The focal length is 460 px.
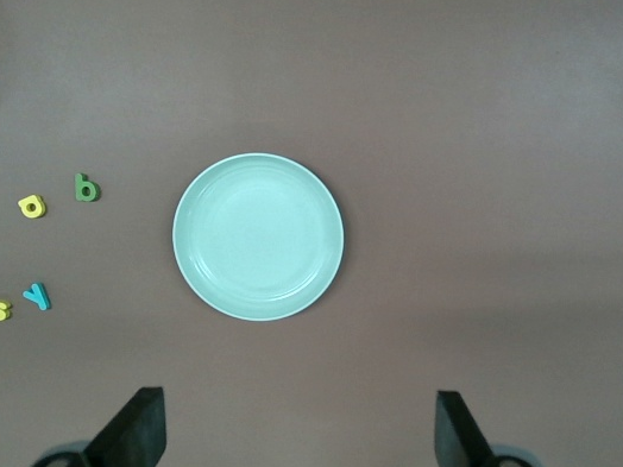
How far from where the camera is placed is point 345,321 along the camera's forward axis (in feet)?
1.894

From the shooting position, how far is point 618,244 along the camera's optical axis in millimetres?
545

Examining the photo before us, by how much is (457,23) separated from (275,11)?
20.7 centimetres

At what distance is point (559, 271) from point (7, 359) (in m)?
0.709

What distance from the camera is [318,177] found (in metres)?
0.549

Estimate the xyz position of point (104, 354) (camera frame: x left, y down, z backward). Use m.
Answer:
(0.265, 0.155, -0.600)

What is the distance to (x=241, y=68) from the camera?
0.532 metres

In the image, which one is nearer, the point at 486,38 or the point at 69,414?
the point at 486,38

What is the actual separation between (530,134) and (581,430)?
0.396 metres

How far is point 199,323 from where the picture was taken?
1.926ft

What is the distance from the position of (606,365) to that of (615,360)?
12 mm

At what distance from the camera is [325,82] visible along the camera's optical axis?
1.740 ft

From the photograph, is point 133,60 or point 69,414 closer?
point 133,60

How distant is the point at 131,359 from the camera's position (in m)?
0.599

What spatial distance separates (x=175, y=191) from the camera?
0.560m

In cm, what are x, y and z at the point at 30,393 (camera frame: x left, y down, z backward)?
(36.6, 20.9, -61.3)

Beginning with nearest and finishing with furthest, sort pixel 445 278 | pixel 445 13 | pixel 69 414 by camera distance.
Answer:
pixel 445 13 < pixel 445 278 < pixel 69 414
